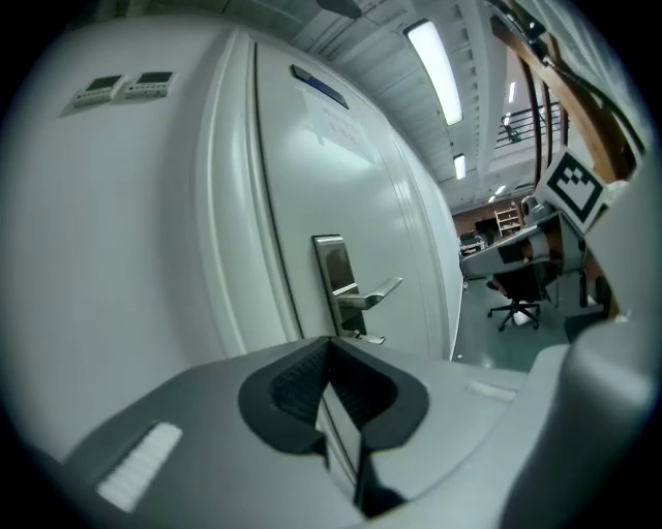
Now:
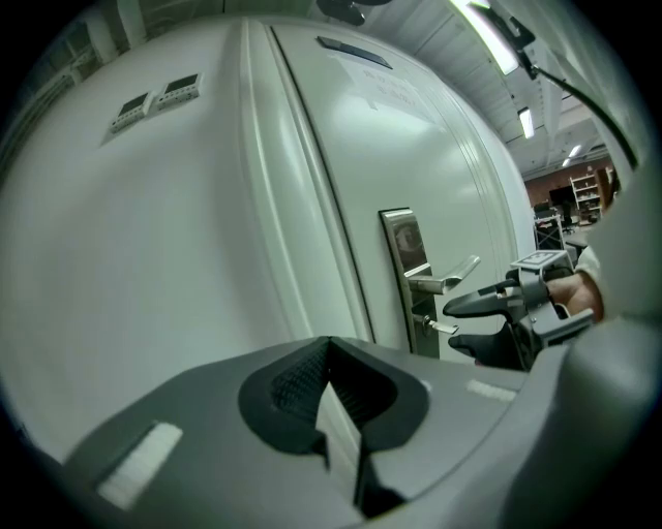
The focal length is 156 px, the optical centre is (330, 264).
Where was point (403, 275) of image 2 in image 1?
[332, 293]
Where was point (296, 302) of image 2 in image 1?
[229, 317]
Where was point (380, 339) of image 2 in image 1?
hidden
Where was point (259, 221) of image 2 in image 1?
[198, 236]
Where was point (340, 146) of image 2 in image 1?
[284, 174]
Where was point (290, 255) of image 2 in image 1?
[224, 271]
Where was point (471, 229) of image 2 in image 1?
[397, 255]
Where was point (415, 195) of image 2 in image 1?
[347, 225]
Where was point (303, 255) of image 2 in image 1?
[237, 272]
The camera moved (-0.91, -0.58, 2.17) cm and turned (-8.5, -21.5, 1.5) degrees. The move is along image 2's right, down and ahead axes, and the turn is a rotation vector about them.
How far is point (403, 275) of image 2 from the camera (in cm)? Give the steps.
Same point in image 1: (332, 293)
Lens distortion: small
Corrected for the turn = (332, 293) rotated by (8.5, 21.5, -1.5) degrees = (394, 270)
Disparity in x = 394 − 403 = -9 px, too small to triangulate
Depth ≈ 21.8 cm
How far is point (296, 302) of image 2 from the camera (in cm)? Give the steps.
Same point in image 1: (229, 317)
Lens distortion: too large to triangulate
Depth ≈ 15.7 cm
